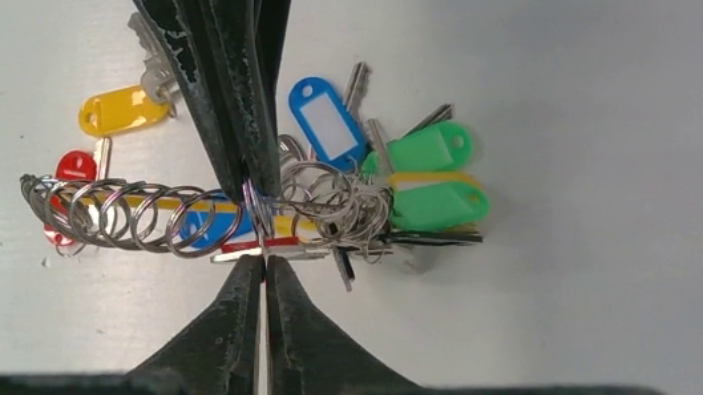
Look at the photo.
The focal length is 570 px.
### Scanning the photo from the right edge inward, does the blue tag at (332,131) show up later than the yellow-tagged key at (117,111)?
no

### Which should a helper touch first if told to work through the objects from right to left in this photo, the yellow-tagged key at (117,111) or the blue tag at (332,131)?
the blue tag

